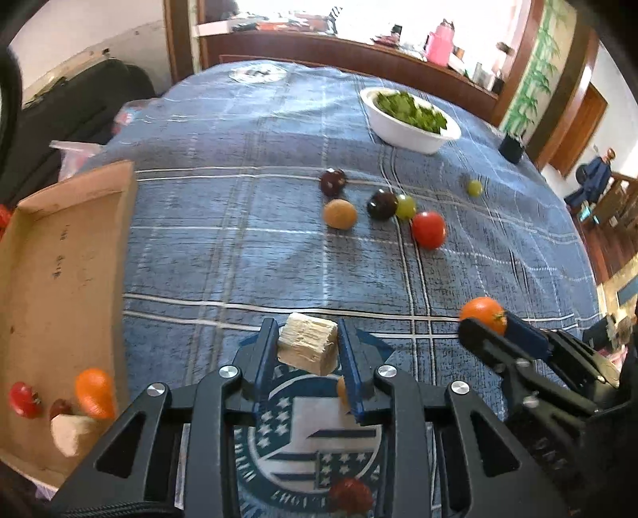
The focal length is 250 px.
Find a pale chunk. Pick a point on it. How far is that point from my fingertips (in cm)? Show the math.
Where the fingertips would meet: pixel (306, 325), depth ≈ 13.1 cm
Pale chunk: pixel (306, 343), depth ≈ 10.9 cm
Forward = object depth - fingertip depth = 10.9 - 13.1 = -2.2 cm
Right of the fingertips ≈ 0.0 cm
Down from the fingertips ≈ 0.3 cm
Straight-line distance = √(forward² + right² + down²) = √((-2.2)² + 0.0² + 0.3²) = 2.2 cm
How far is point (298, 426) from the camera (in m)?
0.13
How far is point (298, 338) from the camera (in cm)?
11.1
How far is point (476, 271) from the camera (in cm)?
20.2
